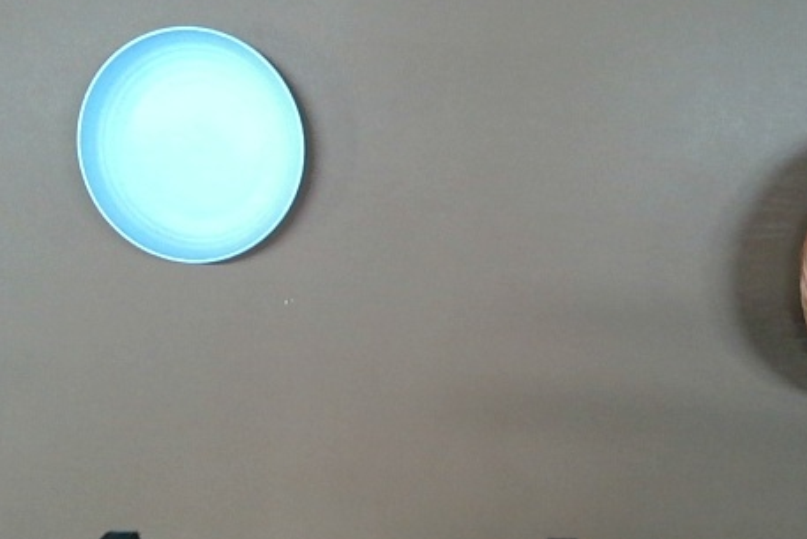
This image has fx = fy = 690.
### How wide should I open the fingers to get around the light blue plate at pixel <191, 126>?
Close to 19.6 cm.

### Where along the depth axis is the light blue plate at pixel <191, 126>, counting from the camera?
Around 60.2 cm.

